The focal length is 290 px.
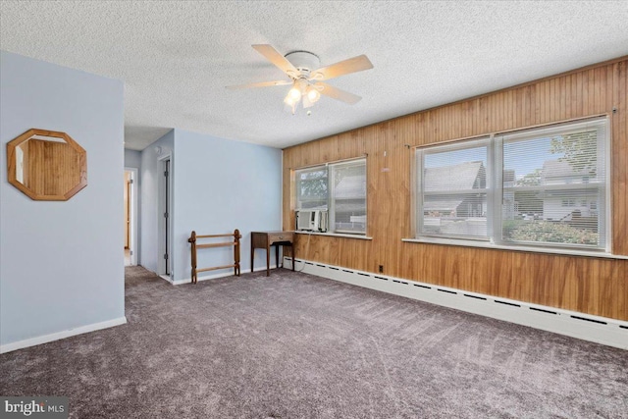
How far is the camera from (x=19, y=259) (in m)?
2.38

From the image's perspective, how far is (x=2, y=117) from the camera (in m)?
2.33

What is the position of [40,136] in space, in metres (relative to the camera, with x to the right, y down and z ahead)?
(-2.39, -0.64, 2.50)

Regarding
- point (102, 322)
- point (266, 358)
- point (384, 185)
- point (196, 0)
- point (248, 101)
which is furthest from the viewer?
point (384, 185)

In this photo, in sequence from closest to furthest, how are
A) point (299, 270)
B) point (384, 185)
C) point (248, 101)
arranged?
point (248, 101), point (384, 185), point (299, 270)

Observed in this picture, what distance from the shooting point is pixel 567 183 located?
2.72 metres

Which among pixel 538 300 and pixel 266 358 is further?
pixel 538 300

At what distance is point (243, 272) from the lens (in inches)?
206

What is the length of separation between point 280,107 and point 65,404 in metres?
3.29

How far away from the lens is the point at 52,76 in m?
2.55

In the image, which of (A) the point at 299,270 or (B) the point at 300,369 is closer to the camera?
(B) the point at 300,369

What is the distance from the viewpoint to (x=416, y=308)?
3381mm

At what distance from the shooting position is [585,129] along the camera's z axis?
265 centimetres

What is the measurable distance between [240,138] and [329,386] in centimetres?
434

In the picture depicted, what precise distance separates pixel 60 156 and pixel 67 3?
1.36 metres

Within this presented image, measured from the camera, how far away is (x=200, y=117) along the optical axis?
3977 millimetres

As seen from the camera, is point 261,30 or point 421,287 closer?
point 261,30

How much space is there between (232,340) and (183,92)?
8.62 ft

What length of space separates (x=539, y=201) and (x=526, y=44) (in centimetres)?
150

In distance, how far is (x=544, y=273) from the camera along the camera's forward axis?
2.79 meters

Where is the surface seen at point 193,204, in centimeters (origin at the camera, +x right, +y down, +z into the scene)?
(-198, -8, 471)

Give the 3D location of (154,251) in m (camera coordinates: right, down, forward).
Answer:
(-2.95, 0.78, 5.28)

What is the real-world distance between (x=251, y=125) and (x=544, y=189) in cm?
372
